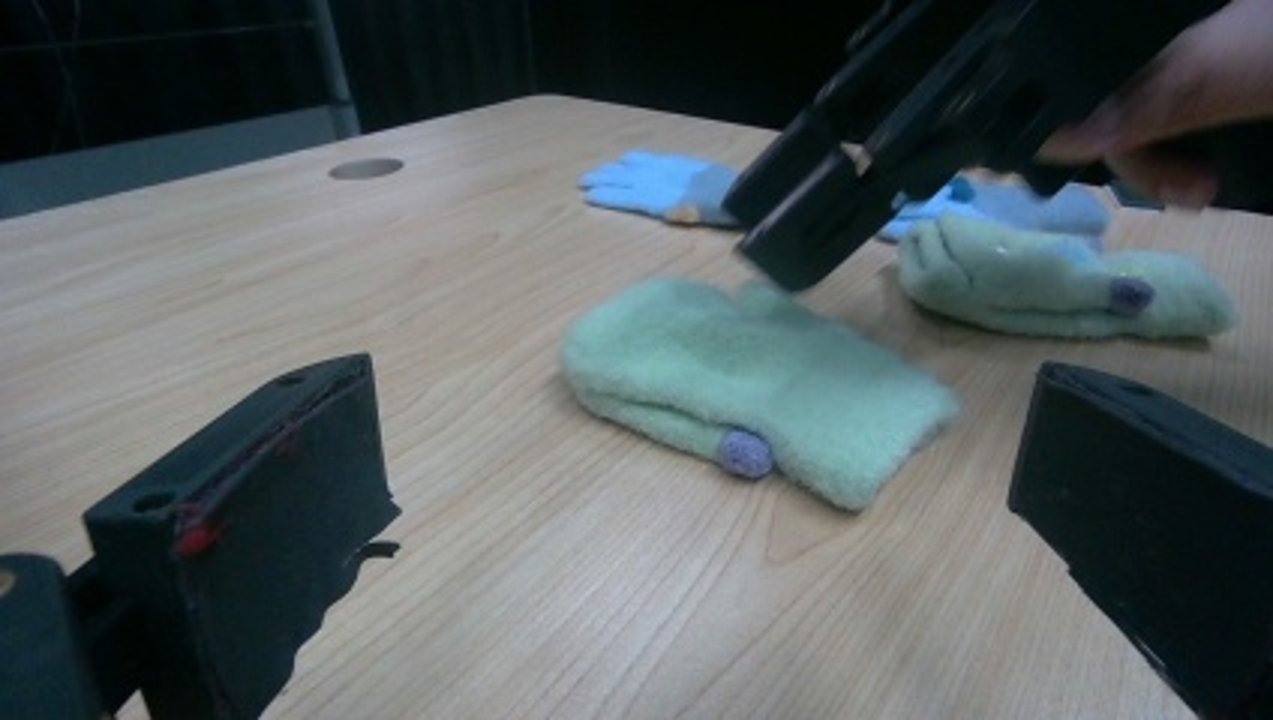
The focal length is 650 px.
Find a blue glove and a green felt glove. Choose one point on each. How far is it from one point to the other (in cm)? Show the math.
Blue glove: at (671, 187), depth ~ 37.3 cm
Green felt glove: at (731, 376), depth ~ 20.1 cm
Offset across the image ~ 10.5 cm
Depth offset = 37.3 - 20.1 = 17.2 cm
Total distance = sqrt(offset across the image**2 + depth offset**2) = sqrt(10.5**2 + 17.2**2) = 20.2 cm
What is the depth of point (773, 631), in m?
0.147
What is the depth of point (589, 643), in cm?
14.5
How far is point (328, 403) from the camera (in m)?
0.078
